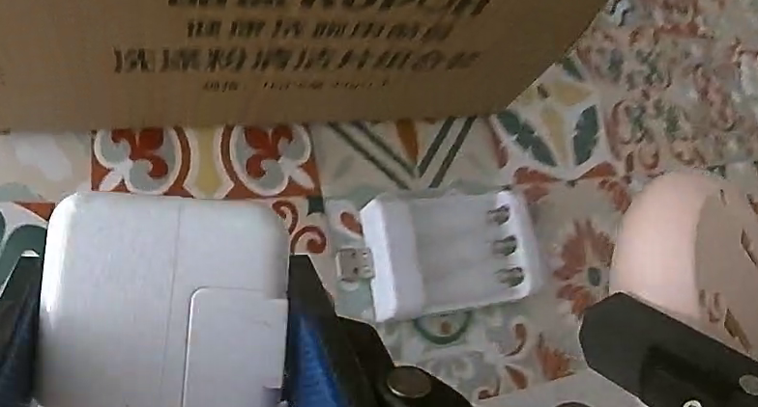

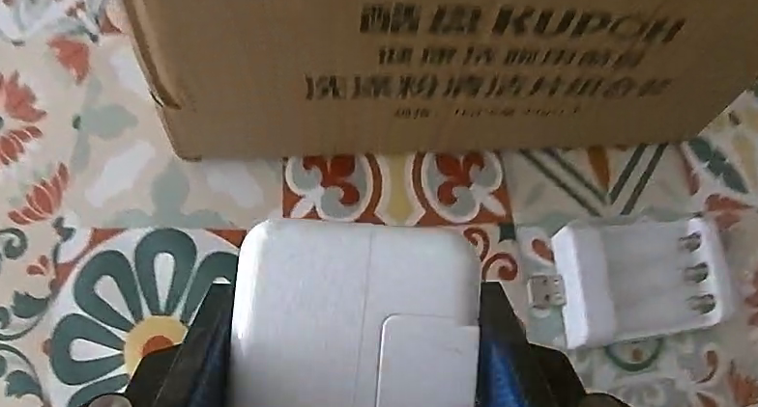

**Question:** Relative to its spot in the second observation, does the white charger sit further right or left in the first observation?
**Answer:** left

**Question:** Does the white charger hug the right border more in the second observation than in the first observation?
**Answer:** yes

